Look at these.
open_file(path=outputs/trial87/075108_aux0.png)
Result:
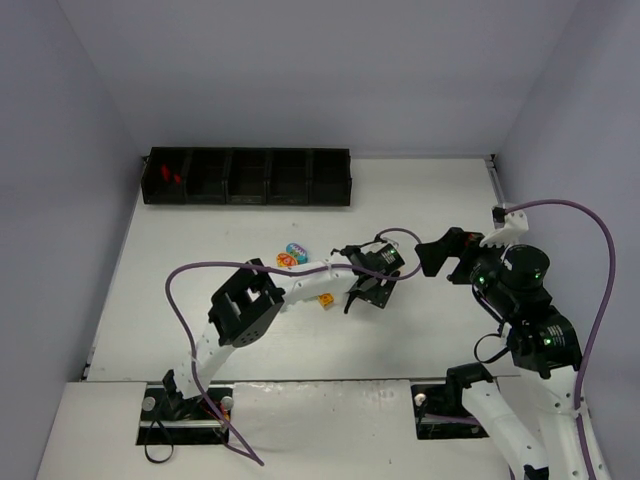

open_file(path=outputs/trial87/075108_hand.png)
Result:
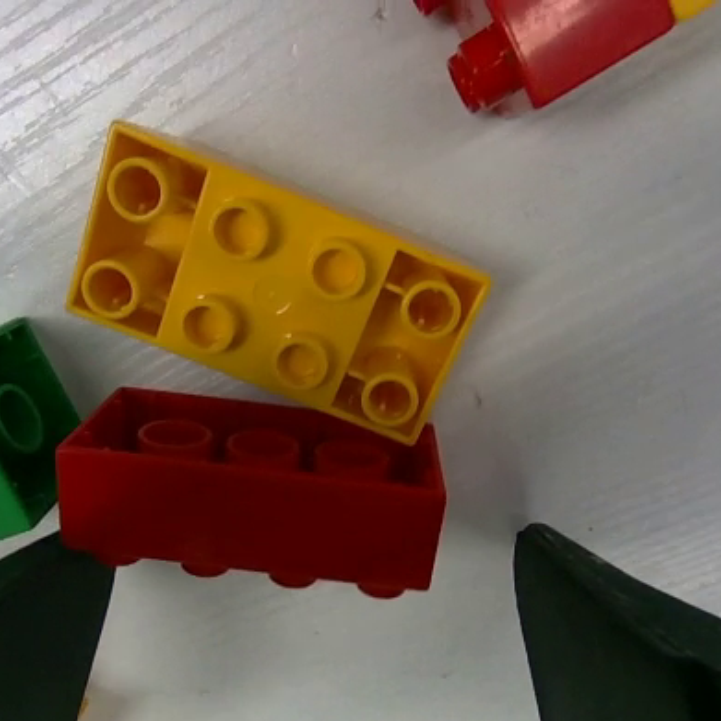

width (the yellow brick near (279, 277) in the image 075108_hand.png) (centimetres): 3.1
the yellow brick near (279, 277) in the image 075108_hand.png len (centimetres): 6.1
